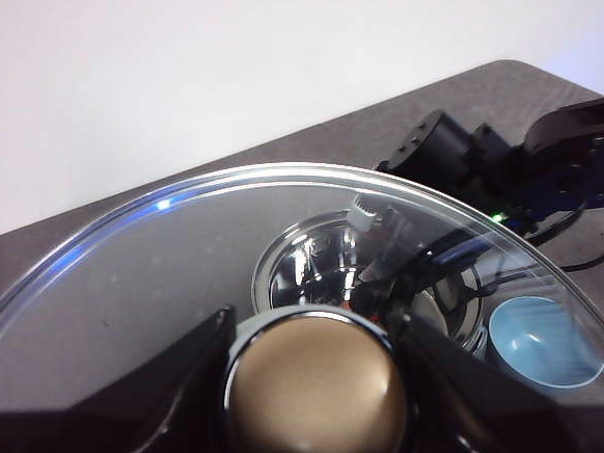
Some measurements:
The spot at pixel (16, 286) and the spot at pixel (455, 64): which is further from the camera?
The spot at pixel (455, 64).
The spot at pixel (131, 148) and the spot at pixel (453, 33): which is further from the camera?
The spot at pixel (453, 33).
The spot at pixel (274, 49) and the spot at pixel (420, 192): which is further from the camera?
The spot at pixel (274, 49).
